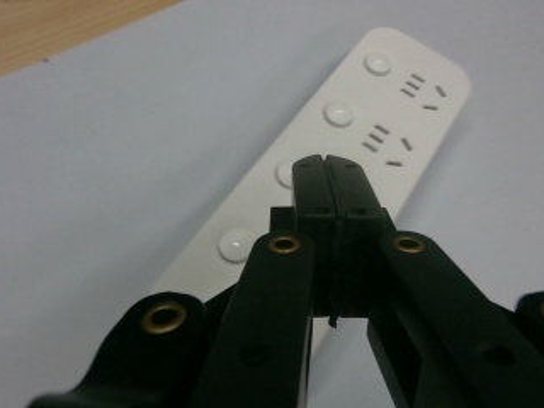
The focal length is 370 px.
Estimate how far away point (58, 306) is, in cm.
16.6
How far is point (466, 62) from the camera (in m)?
0.26
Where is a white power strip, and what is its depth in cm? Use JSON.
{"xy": [376, 118], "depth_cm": 18.9}
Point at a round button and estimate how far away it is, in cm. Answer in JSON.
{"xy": [235, 242], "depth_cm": 15.4}
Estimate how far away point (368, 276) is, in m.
0.09
